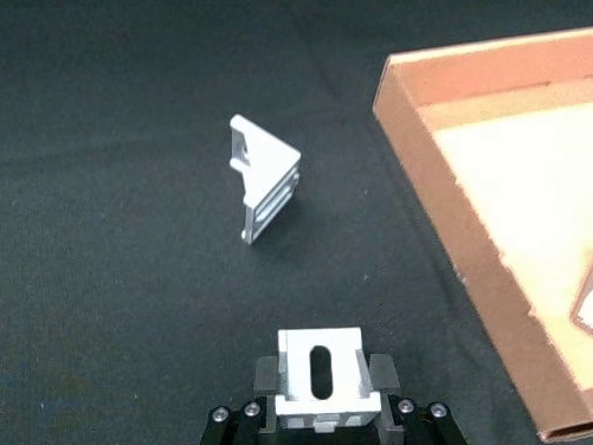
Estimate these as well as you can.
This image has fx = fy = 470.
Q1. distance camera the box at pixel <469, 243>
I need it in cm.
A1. 22.2 cm.

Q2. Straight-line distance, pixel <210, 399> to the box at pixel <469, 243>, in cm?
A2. 13.7 cm.

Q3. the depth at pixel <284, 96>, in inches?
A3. 11.4 in.

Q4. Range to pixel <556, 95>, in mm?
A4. 315 mm.

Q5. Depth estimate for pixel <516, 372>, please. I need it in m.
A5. 0.209 m.

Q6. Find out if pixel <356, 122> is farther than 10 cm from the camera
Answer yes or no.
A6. Yes.

